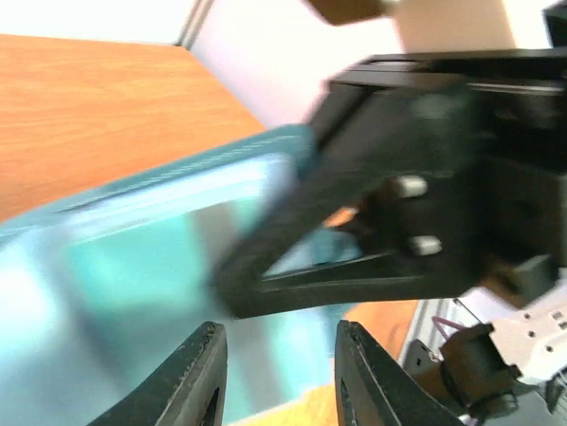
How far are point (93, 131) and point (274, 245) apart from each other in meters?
0.463

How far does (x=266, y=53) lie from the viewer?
742 mm

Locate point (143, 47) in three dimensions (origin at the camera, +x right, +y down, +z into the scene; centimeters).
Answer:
(-26.6, -31.3, 69.4)

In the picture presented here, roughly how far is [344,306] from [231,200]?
5.9 cm

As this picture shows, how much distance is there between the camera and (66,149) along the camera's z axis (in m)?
0.433

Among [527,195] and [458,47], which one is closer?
[527,195]

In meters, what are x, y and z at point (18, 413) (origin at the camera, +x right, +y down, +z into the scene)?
(-0.073, 0.055, 0.101)

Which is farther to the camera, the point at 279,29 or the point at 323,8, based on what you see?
the point at 279,29

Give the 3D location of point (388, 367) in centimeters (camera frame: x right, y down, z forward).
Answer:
(2.0, 2.9, 7.0)

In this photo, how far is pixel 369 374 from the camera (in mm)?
69

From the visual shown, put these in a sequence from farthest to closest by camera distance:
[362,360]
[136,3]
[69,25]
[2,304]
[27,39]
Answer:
[136,3] → [69,25] → [27,39] → [2,304] → [362,360]

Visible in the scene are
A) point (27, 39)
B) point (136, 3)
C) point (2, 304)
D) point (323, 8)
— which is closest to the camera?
point (2, 304)

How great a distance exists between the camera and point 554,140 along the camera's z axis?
8.3 cm

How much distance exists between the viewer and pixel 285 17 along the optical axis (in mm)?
703

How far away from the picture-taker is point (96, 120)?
49.3 centimetres

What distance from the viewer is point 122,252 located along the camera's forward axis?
0.328 feet

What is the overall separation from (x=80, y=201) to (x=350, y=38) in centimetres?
66.8

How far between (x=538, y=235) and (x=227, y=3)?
0.805 m

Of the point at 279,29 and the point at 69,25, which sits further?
the point at 279,29

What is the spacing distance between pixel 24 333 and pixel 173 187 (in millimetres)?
56

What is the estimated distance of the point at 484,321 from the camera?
0.731 m

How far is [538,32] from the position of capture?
0.095 meters

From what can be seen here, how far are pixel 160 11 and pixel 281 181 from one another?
762mm
